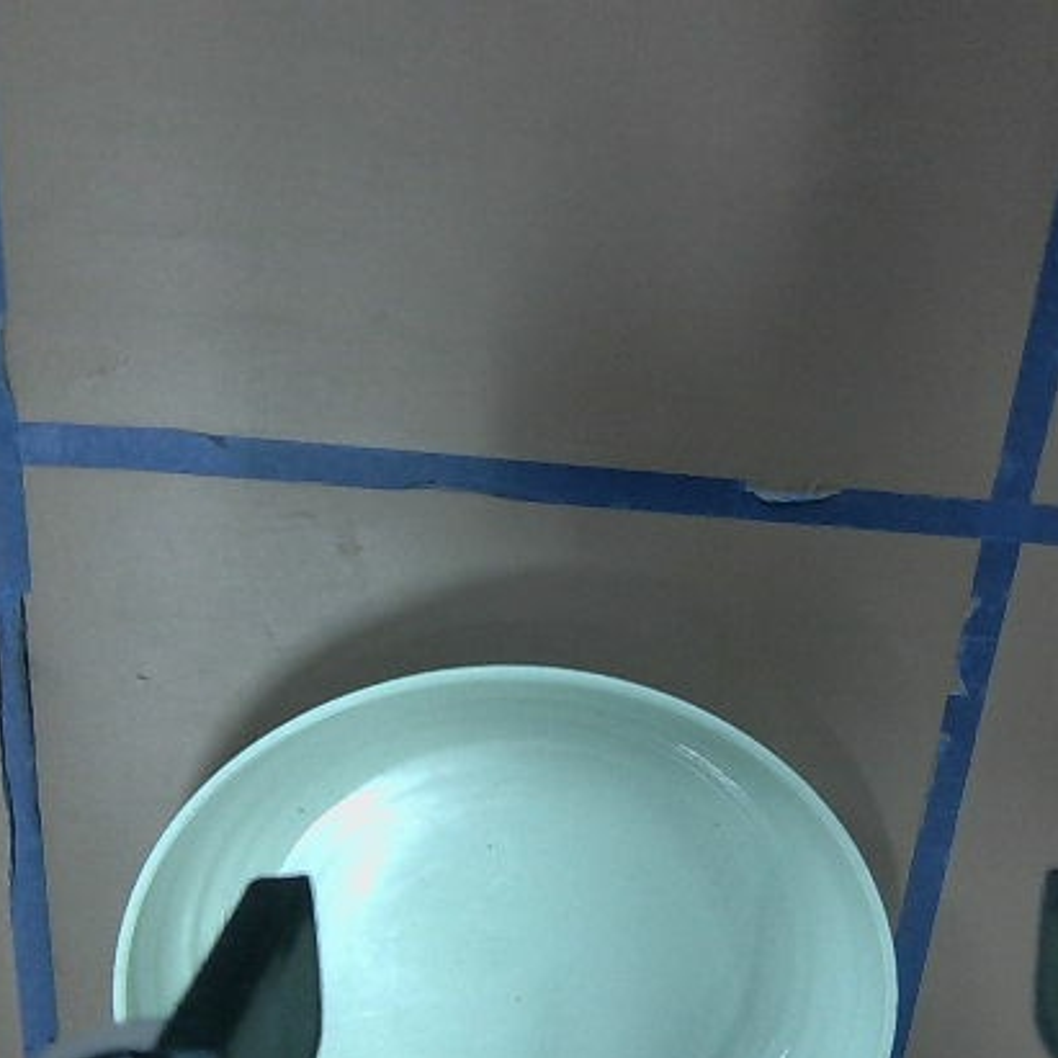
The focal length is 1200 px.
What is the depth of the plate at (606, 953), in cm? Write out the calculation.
Real size ≈ 19.0 cm
Edge pixels: (119, 951), (891, 951)
Size in pixels = 891 − 119 = 772 px
Depth = focal length × real size / size in pixels = 1200 × 19.0 / 772 = 29.5 cm
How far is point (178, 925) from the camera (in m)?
0.302
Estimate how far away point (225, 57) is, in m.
0.250
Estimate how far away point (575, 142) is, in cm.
25.7
